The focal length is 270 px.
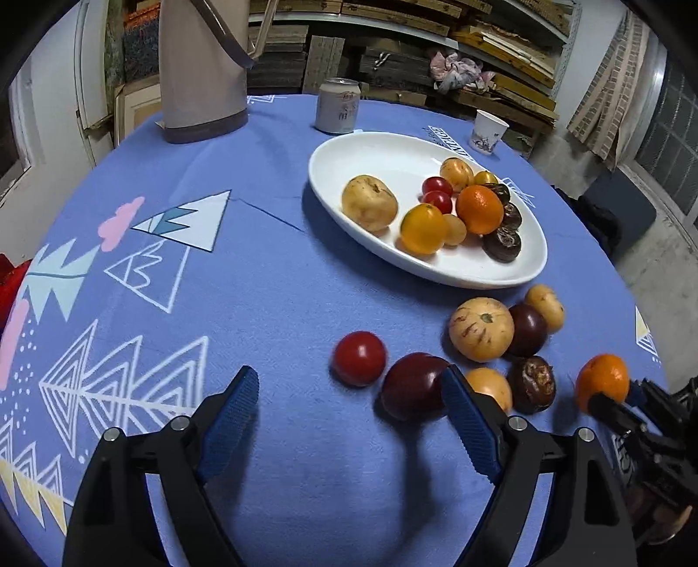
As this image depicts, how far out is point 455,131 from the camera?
0.500 metres

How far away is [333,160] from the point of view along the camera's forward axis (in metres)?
0.255

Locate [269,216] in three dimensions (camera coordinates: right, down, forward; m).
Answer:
(-0.072, -0.072, 0.226)

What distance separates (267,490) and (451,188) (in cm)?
29.5

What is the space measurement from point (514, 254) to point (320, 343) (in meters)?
0.193

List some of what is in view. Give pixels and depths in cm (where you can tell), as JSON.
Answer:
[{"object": "red tomato", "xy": [360, 357], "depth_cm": 13.6}, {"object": "dark plum", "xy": [410, 386], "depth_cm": 12.0}, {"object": "blue tablecloth", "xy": [279, 279], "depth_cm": 18.7}, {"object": "yellow fruit", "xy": [490, 386], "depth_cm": 12.9}, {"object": "flask", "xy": [198, 74]}]

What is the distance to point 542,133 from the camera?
110.5 cm

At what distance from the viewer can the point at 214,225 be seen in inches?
8.30

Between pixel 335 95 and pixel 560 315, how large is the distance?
1.278ft

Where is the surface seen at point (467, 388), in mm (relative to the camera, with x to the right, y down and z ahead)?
(45, 35, 92)

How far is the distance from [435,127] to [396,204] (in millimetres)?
441

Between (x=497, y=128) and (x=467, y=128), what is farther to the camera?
(x=467, y=128)

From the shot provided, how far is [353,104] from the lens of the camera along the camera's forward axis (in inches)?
12.96

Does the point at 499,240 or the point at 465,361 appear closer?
the point at 465,361

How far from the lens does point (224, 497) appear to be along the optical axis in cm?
9.9

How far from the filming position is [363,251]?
0.215m

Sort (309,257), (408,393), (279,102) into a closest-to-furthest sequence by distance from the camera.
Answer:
(408,393) < (309,257) < (279,102)

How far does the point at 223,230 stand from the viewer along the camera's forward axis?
0.209m
